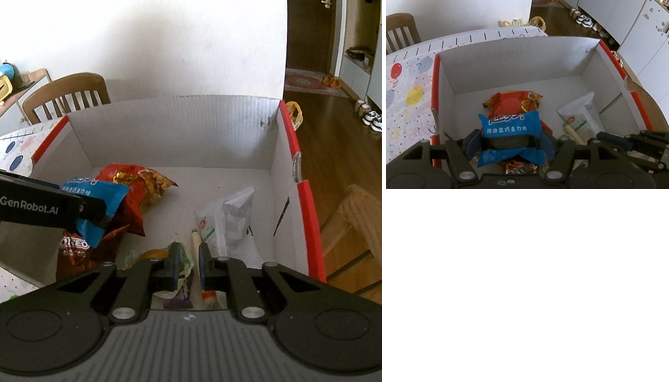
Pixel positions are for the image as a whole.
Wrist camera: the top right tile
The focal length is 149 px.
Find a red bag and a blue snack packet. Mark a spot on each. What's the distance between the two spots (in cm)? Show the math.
Red bag: pixel (510, 103), depth ≈ 19.5 cm
Blue snack packet: pixel (510, 132), depth ≈ 15.5 cm
Offset across the image ≈ 2.8 cm
Depth offset = 19.5 − 15.5 = 4.0 cm
Distance = √(offset across the image² + depth offset²) = √(2.8² + 4.0²) = 4.9 cm
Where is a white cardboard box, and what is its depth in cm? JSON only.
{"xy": [514, 66], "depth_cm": 24.2}
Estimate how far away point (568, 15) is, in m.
1.95
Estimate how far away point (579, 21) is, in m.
1.78
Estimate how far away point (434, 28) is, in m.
0.88
